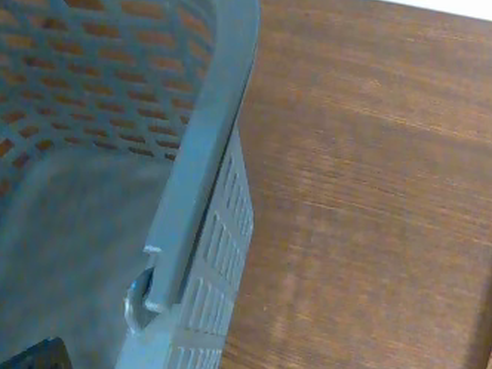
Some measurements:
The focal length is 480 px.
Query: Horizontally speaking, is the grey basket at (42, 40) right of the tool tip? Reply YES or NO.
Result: NO.
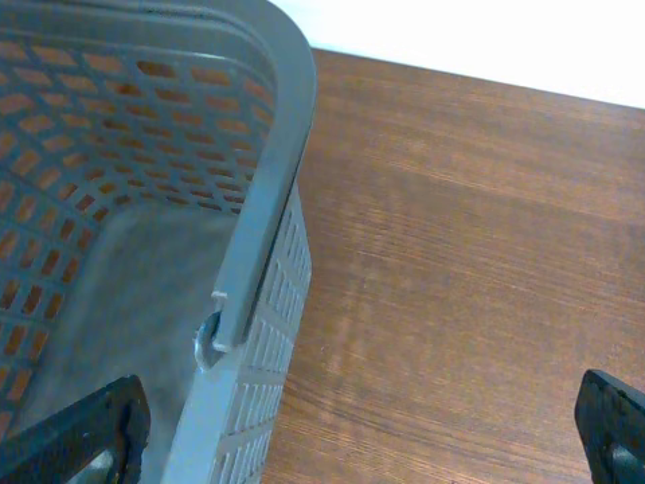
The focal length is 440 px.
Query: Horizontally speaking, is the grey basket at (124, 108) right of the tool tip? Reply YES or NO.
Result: NO.
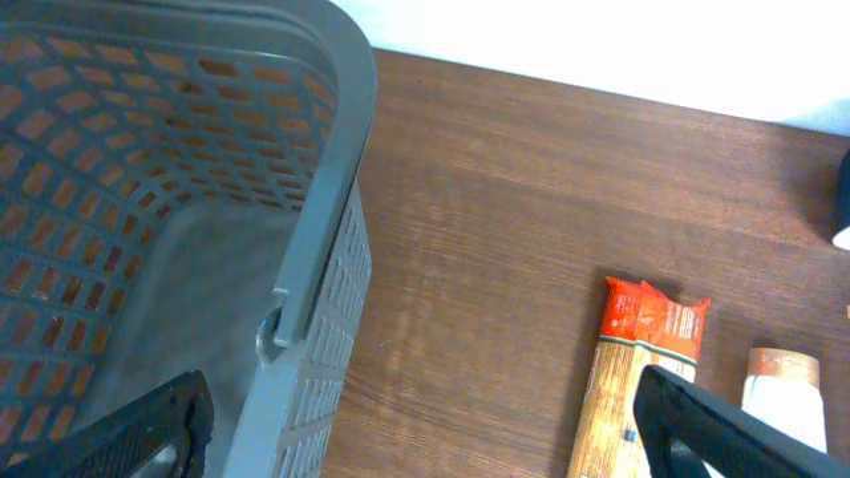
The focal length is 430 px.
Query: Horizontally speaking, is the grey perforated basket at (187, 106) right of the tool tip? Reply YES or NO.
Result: NO.
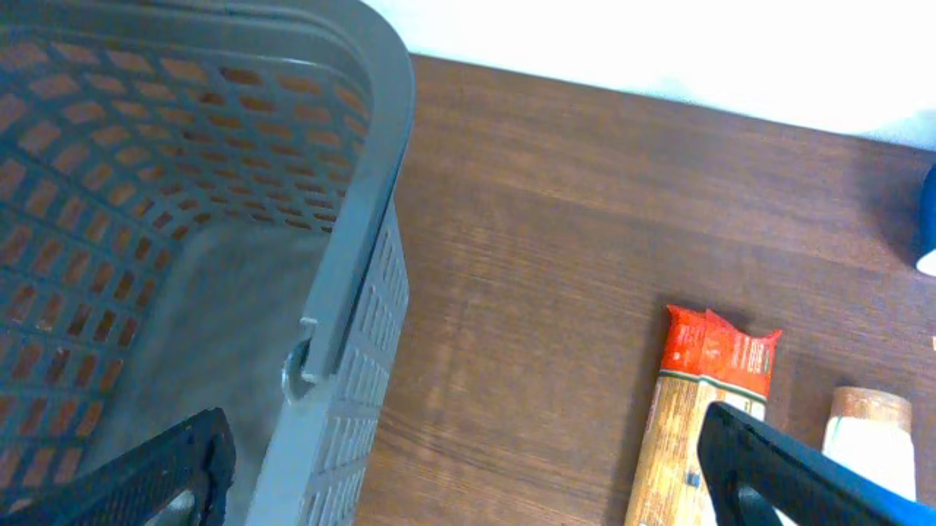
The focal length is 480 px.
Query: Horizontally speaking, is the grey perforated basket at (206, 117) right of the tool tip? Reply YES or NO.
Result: NO.
